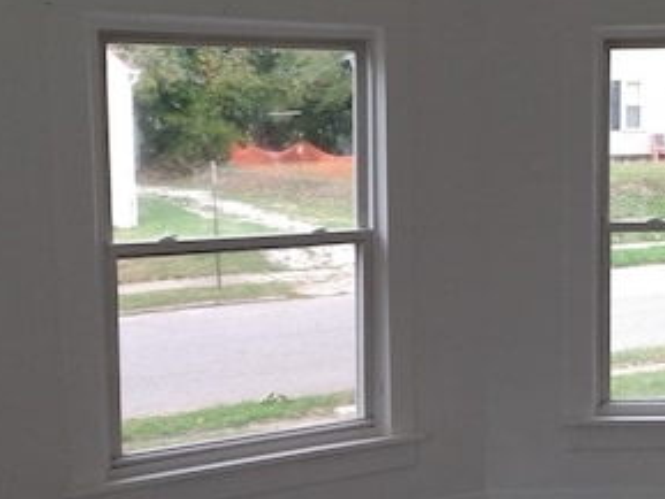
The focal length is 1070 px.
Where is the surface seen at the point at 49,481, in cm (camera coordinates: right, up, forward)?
(-86, -71, 338)

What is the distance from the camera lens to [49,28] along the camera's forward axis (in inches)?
128

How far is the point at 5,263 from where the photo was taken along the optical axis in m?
3.27

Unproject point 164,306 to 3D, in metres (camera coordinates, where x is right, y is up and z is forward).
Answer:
(-0.55, -0.19, 3.57)

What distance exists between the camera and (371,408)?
3873mm

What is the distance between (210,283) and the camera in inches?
143

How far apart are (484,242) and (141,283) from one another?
4.03 feet

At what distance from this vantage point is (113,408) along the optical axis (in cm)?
349

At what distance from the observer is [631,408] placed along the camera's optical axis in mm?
3951

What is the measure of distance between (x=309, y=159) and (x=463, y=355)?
0.92 m

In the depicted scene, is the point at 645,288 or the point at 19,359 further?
the point at 645,288

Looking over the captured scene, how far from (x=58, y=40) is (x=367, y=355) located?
1486 mm

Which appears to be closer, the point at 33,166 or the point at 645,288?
the point at 33,166

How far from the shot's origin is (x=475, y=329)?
3.92 meters

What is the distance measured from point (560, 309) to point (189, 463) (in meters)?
1.43

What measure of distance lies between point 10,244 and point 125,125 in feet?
1.72

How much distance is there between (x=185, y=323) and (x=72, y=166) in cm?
64

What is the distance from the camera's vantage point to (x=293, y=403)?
12.4 feet

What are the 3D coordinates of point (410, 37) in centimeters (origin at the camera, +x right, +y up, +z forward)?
(27, 74, 371)

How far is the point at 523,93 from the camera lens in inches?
150
